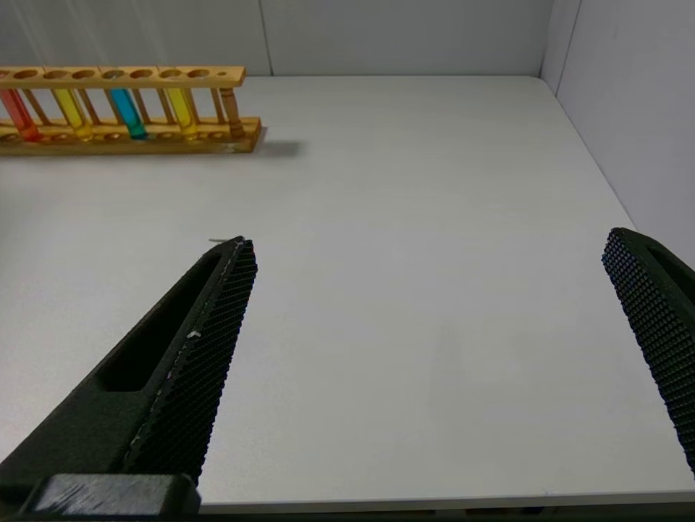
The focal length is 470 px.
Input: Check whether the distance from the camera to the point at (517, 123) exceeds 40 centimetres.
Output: yes
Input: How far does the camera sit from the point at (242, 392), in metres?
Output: The point at (242, 392) sits 0.299 metres from the camera.
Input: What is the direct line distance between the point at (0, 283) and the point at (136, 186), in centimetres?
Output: The actual distance between the point at (0, 283) and the point at (136, 186) is close to 17.9 centimetres.
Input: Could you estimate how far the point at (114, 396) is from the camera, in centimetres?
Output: From the viewpoint of this photo, the point at (114, 396) is 7.3 centimetres away.
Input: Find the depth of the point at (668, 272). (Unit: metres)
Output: Looking through the camera, the point at (668, 272) is about 0.099 metres away.
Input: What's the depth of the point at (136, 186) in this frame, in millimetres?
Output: Along the camera's viewing axis, the point at (136, 186) is 521 millimetres out.
